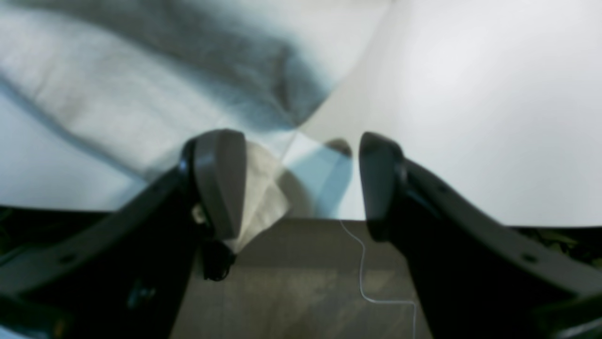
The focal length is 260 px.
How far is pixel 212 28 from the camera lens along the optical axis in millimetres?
105

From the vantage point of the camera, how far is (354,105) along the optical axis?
12.3 centimetres

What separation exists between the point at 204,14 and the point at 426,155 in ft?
0.39

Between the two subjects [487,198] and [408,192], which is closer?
[408,192]

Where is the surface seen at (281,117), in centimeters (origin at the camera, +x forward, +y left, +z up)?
(12.2, 1.0, 2.5)

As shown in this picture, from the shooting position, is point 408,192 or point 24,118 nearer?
point 408,192

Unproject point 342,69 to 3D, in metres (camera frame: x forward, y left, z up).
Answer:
(0.116, -0.018, 0.045)

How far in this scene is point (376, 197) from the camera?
90 mm

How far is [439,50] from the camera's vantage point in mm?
121

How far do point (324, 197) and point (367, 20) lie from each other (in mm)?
85

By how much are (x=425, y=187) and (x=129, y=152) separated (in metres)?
0.12

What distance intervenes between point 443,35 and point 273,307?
40.91 inches

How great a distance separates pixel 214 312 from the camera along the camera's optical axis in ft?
3.12

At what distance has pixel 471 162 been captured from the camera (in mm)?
134

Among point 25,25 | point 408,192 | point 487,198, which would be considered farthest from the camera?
point 487,198

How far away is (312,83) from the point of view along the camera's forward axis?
0.370 feet

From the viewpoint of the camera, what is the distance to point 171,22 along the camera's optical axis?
105 mm

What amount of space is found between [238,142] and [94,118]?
0.07 m

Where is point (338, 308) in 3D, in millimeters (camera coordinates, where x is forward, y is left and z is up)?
(989, -142, -531)

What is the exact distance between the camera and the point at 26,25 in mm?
105

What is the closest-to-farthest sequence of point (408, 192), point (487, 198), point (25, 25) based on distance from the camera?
point (408, 192) < point (25, 25) < point (487, 198)

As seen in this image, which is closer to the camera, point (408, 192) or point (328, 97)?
point (408, 192)

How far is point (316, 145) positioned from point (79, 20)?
0.11 meters
